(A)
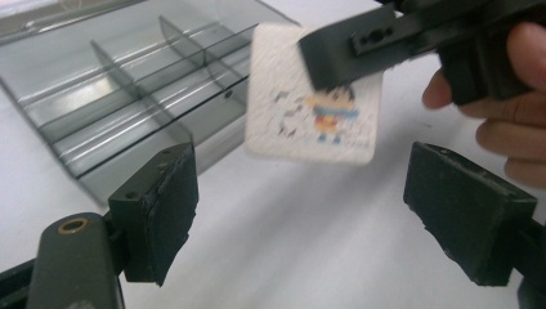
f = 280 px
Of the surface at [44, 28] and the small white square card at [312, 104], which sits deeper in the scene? the surface at [44, 28]
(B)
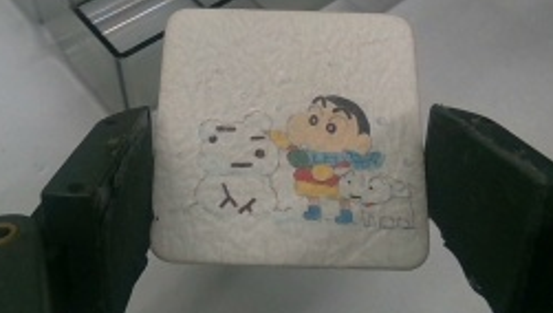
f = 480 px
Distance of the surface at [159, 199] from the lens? 8.9 cm
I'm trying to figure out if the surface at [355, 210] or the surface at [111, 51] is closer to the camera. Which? the surface at [355, 210]
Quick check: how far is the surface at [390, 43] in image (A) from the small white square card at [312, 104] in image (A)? 3.8 cm
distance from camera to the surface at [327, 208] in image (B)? 9.0 cm
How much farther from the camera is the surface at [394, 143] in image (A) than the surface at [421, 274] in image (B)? 5.9 cm
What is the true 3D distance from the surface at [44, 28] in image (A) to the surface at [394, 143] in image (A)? 26.2 cm
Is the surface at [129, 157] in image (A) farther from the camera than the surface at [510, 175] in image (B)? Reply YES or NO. YES
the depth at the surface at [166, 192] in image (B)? 8.9 cm
